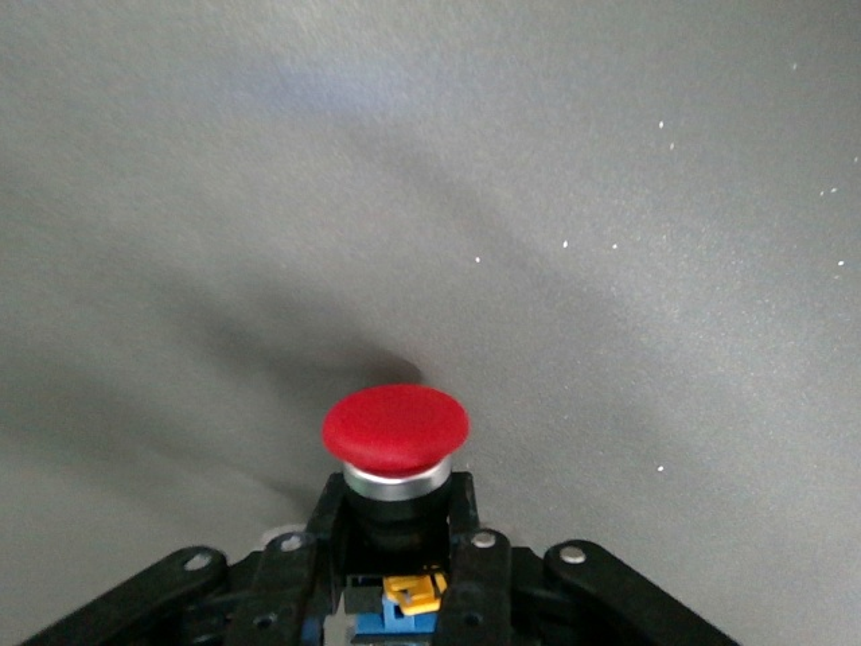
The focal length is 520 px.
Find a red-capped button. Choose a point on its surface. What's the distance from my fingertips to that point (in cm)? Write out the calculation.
Where the fingertips would meet: at (401, 526), depth ≈ 16.4 cm
Red-capped button: at (396, 428), depth ≈ 13.1 cm
Ahead = object depth - fingertip depth = 13.1 - 16.4 = -3.3 cm
Right of the fingertips ≈ 0.1 cm
Down from the fingertips ≈ -3.7 cm
Distance = sqrt(ahead^2 + right^2 + down^2) = sqrt((-3.3)^2 + 0.1^2 + (-3.7)^2) = 5.0 cm
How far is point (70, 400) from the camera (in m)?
0.156
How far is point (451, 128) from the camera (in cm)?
13.8
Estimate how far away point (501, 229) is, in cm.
14.7
